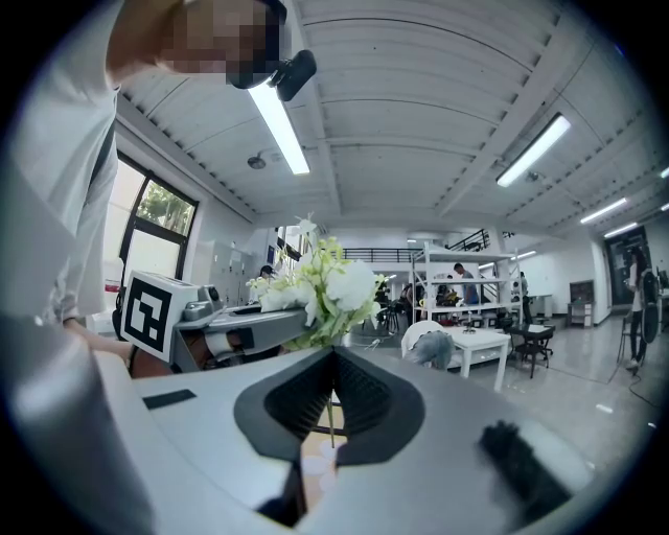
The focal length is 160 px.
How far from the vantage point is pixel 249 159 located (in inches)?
51.56

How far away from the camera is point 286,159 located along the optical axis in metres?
1.402

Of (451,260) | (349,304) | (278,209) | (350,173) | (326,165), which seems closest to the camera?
(349,304)

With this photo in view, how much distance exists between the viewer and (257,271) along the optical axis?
2.824 meters

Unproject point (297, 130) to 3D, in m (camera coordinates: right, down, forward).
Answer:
(-0.410, -1.505, 1.366)

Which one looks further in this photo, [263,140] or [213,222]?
[213,222]

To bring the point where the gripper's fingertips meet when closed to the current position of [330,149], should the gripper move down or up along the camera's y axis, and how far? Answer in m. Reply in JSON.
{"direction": "up", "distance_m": 1.491}

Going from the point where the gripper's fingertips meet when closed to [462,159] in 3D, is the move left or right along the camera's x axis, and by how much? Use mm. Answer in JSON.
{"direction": "right", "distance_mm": 1664}

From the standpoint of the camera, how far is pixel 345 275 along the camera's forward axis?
14.1cm

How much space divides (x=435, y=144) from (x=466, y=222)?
200.0 centimetres

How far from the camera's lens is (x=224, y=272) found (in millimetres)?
1998

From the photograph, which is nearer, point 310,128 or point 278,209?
point 310,128

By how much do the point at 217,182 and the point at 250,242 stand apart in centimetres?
144.4

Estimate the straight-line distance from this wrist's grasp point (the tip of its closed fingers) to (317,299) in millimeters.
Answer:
53

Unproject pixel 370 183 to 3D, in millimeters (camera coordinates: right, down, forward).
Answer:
(546, -1321, 2242)

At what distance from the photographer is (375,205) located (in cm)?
286.1

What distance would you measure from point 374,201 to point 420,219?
0.966m

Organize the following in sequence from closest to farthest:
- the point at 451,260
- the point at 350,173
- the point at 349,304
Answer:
1. the point at 349,304
2. the point at 350,173
3. the point at 451,260

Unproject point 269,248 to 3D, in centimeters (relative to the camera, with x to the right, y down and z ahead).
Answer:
(-172.5, -53.4, 392.8)

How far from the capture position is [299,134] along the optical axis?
4.668ft

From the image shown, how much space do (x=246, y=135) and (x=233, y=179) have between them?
0.931m

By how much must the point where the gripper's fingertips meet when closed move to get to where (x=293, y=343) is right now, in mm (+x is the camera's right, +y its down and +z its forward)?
(-39, 28, 53)

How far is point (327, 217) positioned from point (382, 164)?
1400 millimetres

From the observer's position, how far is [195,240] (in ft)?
6.235

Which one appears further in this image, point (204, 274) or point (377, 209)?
point (377, 209)

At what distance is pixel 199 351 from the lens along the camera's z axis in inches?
4.24

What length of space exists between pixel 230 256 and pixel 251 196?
124.4 centimetres
